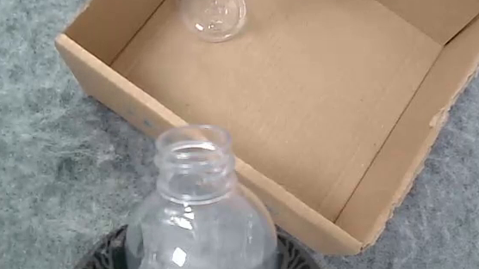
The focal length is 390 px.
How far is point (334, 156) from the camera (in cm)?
22.2
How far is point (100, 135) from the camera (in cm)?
21.6
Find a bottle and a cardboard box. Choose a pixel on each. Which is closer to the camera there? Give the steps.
Bottle: pixel (201, 251), depth ≈ 10.8 cm
Cardboard box: pixel (348, 66), depth ≈ 23.6 cm
Compare the depths: 10.8 < 23.6
Answer: bottle
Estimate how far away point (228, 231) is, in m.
0.110
